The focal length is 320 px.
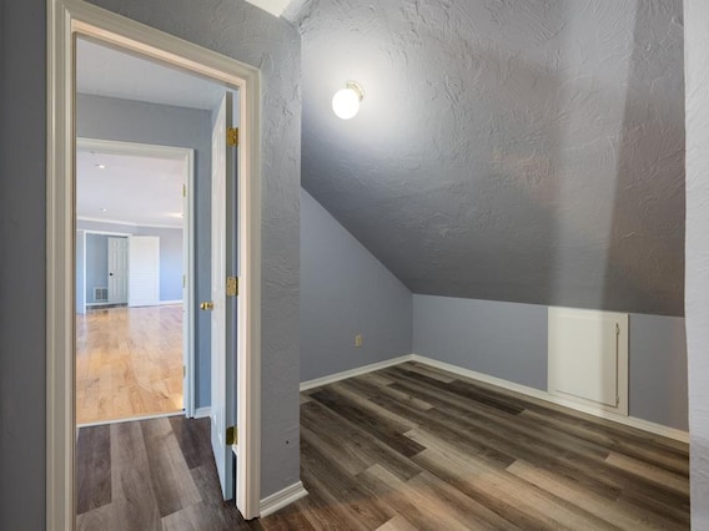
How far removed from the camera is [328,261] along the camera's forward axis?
3.12 m

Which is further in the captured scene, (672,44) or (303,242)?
(303,242)

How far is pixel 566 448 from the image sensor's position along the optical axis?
1.99 meters

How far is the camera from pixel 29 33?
0.93 m

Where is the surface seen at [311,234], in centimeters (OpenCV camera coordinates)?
(-41, -29, 301)

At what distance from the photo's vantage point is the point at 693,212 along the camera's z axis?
1.90ft

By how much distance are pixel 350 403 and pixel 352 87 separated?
2275 millimetres

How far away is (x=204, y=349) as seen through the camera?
2.40 m

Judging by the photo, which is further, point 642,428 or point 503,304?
point 503,304

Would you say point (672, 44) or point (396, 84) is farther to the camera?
point (396, 84)

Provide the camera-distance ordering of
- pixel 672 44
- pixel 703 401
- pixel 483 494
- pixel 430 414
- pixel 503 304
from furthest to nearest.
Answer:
pixel 503 304 → pixel 430 414 → pixel 483 494 → pixel 672 44 → pixel 703 401

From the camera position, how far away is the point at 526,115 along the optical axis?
56.6 inches

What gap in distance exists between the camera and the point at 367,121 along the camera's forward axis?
6.28ft

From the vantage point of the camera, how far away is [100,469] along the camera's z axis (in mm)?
1722

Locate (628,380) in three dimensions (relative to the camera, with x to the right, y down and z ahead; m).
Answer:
(1.91, 0.81, 2.25)

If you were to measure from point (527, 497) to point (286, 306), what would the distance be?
1.49 metres

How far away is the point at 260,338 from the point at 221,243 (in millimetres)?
499

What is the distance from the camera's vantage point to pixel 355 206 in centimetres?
278

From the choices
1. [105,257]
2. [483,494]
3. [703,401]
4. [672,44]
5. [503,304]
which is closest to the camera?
[703,401]

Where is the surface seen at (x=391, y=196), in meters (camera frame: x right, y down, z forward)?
(0.27, -0.52, 2.39)

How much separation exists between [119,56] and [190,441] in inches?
91.9

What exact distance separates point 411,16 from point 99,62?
1.80 m

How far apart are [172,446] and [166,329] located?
427 centimetres
